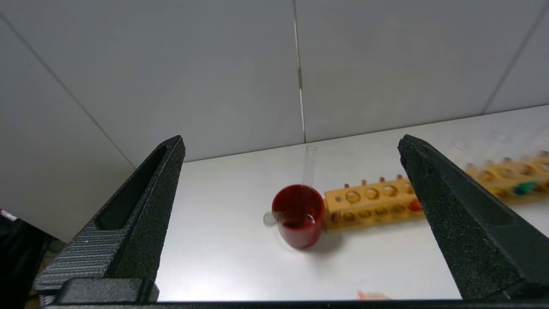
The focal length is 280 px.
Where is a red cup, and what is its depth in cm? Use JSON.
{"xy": [298, 201], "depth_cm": 48.9}
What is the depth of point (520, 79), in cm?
53.7
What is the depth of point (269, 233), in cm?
51.1
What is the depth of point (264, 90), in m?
0.521
